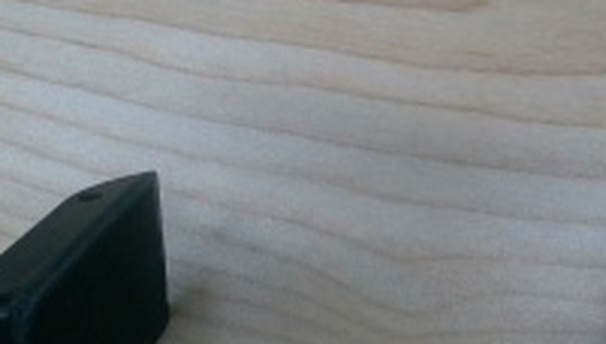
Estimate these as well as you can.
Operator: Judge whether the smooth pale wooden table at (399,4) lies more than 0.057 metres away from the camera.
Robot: Yes
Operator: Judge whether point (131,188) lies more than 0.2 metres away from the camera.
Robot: No
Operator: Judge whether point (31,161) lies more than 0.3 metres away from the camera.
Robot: No
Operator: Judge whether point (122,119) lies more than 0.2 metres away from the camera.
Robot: No
